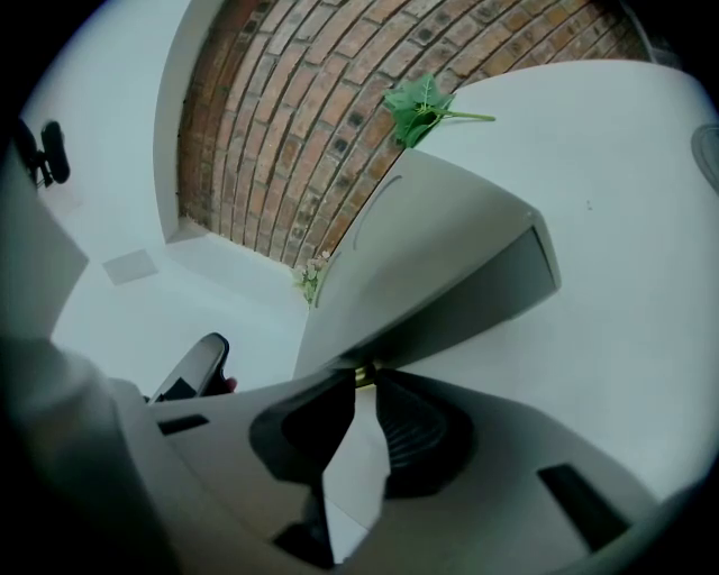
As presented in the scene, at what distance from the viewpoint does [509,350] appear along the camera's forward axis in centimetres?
6.2

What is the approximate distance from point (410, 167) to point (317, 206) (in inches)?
17.49

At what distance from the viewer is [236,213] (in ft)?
1.684

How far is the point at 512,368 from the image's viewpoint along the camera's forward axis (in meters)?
0.057

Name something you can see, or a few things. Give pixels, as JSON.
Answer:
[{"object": "box", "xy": [438, 259]}, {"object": "knob", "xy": [362, 372]}]

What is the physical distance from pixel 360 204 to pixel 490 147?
422mm

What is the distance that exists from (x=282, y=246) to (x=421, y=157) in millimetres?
624

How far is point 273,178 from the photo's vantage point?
431mm

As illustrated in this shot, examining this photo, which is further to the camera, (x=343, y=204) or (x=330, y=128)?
(x=343, y=204)

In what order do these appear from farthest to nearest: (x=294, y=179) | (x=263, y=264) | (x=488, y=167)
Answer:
(x=263, y=264), (x=294, y=179), (x=488, y=167)

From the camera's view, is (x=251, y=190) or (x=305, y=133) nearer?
(x=305, y=133)

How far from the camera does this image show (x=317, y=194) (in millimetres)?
474

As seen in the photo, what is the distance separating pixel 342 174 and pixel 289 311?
511 millimetres

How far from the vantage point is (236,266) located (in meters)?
0.575

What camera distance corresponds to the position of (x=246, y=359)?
0.527 meters

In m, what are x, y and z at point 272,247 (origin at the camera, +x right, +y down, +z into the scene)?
(-0.376, -0.152, 0.625)

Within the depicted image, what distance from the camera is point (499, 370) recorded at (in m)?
0.062

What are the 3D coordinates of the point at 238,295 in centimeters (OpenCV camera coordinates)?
(-47.0, 4.0, 54.2)
